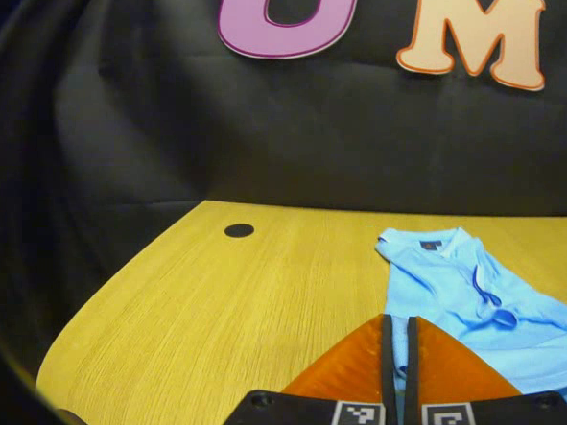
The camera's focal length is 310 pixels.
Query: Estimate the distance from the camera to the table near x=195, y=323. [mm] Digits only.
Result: 317
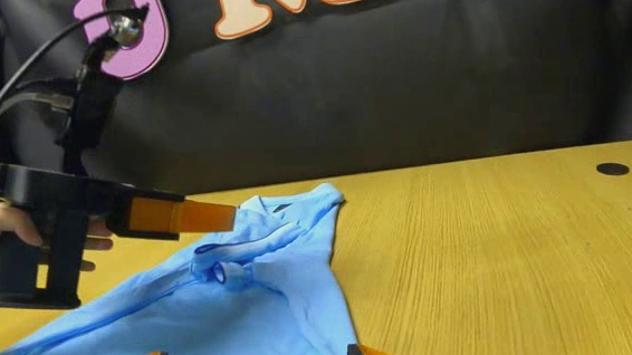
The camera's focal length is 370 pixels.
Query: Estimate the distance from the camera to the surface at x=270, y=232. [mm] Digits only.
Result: 427
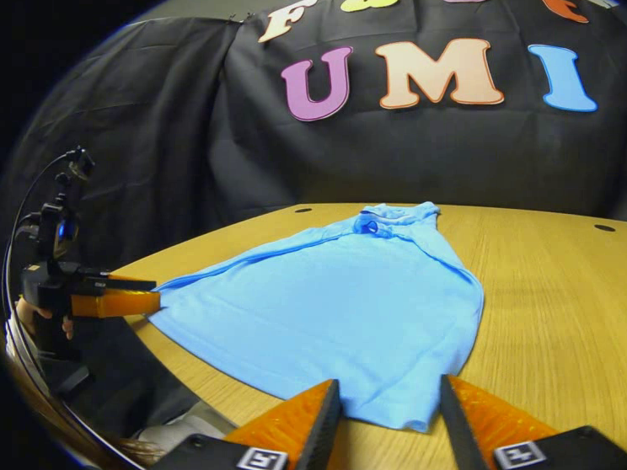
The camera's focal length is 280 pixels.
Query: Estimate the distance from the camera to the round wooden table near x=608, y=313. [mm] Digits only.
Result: 128
